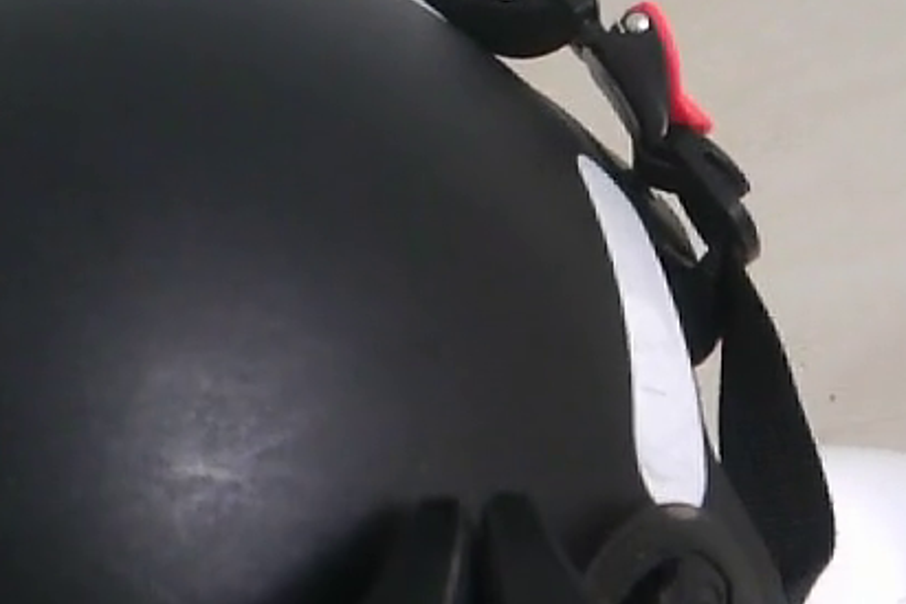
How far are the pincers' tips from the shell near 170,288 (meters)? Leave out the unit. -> 0.045
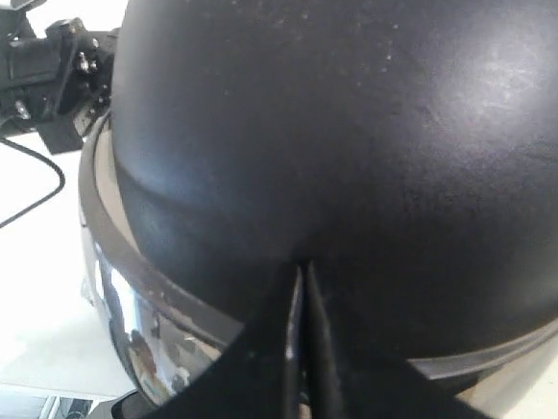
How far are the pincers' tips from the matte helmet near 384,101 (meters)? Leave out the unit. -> 0.052
